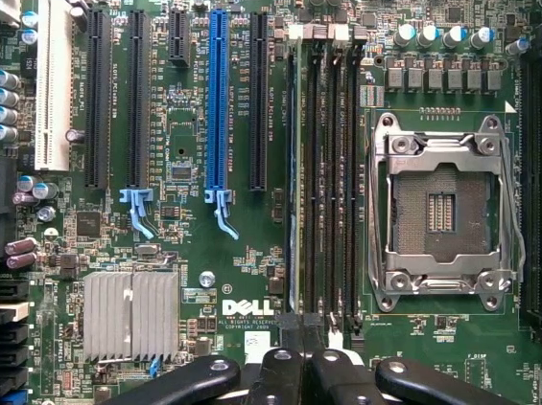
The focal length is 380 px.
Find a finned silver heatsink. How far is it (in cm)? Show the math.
Pixel: (131, 309)
Opposite edges: (83, 315), (178, 315)
Size in pixels = 178 − 83 = 95 px
Real size ≈ 4.6 cm
Distance = focal length × real size ÷ size in pixels = 380 × 4.6 ÷ 95 = 18.4 cm
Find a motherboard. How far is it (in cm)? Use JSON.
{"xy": [250, 141], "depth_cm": 19.4}
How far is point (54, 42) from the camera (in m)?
0.185
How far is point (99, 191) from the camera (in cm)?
19.6
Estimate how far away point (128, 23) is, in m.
0.195
